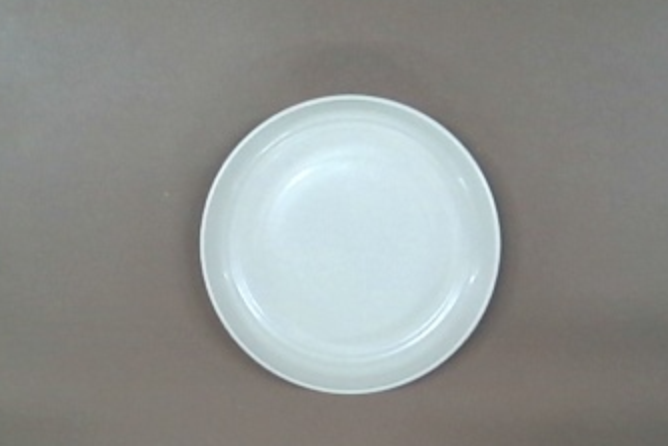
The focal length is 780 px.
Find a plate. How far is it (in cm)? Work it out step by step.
Location: (349, 225)
Edges: (201, 245), (499, 245)
Size in the image = 499 - 201 = 298 px
Real size ~ 19.8 cm
Distance from the camera = focal length * real size / size in the image = 780 * 19.8 / 298 = 51.8 cm
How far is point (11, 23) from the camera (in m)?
0.515
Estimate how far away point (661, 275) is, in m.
0.534
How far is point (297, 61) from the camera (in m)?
0.514
